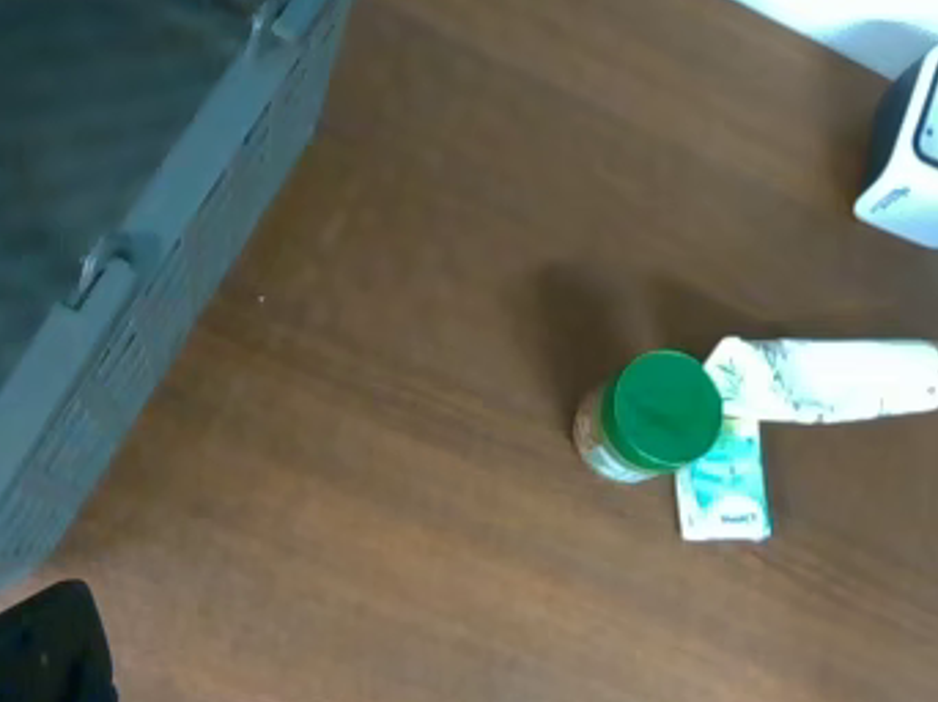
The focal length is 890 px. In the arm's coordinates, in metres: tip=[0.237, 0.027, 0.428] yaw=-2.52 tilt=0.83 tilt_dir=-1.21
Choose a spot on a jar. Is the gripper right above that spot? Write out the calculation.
Jar: at (648, 418)
Going straight down, the gripper lands at: (338, 622)
Gap right in the picture ≈ 0.157 m
Gap up in the picture ≈ 0.109 m
Picture right, in the arm's axes = (cos(yaw), sin(yaw)) = (cos(-2.52), sin(-2.52)) = (-0.813, -0.582)
Picture up, in the arm's axes = (-sin(yaw), cos(yaw)) = (0.582, -0.813)
Move = gap right × picture right + gap up × picture up = 0.157 × (-0.813, -0.582) + 0.109 × (0.582, -0.813) = (-0.064, -0.180) m
New position = tip + move = (0.237, 0.027) + (-0.064, -0.180) = (0.173, -0.153) m
Length of the move = √((-0.064)² + (-0.180)²) = 0.191 m
Lined up (within 0.02 m)? 0.191 ≥ 0.02, so no
